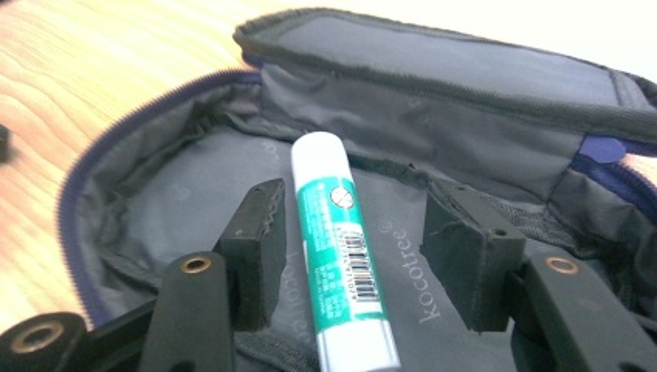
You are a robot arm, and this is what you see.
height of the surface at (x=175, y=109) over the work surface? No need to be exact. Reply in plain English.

Relative to the work surface, the height of the surface at (x=175, y=109) is 3 cm.

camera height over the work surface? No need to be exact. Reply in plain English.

The lens's height over the work surface is 14 cm.

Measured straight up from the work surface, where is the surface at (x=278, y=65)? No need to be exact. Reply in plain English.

Measured up from the work surface, the surface at (x=278, y=65) is at 3 cm.

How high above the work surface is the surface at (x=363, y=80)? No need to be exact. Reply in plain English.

Measured up from the work surface, the surface at (x=363, y=80) is at 4 cm.

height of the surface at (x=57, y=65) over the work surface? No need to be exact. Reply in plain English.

Measured up from the work surface, the surface at (x=57, y=65) is at 0 cm.

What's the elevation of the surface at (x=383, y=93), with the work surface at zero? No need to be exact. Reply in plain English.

The surface at (x=383, y=93) is 3 cm above the work surface.

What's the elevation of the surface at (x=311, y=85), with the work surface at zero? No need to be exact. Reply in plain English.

The surface at (x=311, y=85) is 3 cm above the work surface.

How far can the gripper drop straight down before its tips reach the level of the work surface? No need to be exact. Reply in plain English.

The tool tip's height over the work surface is 5 cm.

